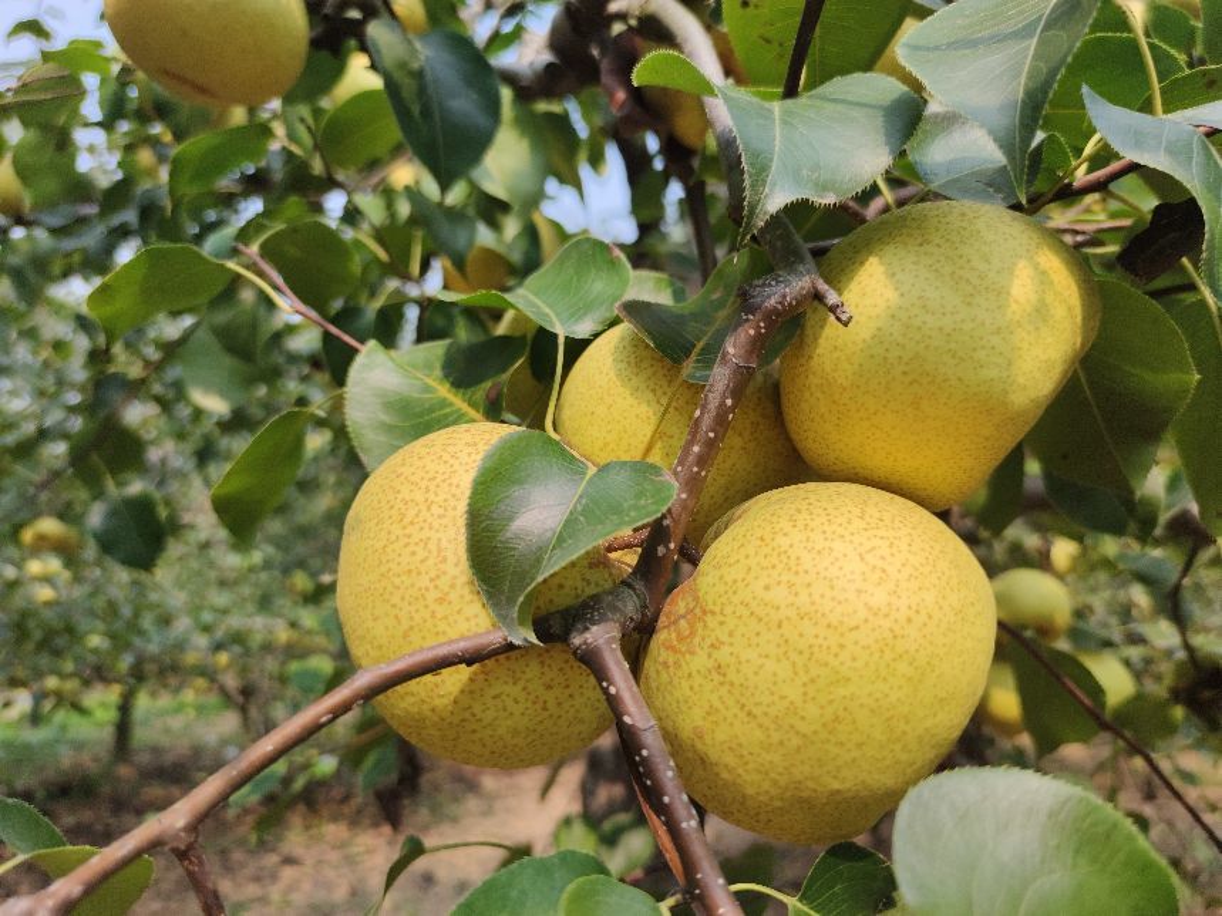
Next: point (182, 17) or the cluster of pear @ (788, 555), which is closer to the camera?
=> the cluster of pear @ (788, 555)
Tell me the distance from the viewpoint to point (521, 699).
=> 299mm
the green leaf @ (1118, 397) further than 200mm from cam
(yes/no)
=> yes
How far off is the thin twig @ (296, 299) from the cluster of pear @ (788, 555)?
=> 214mm
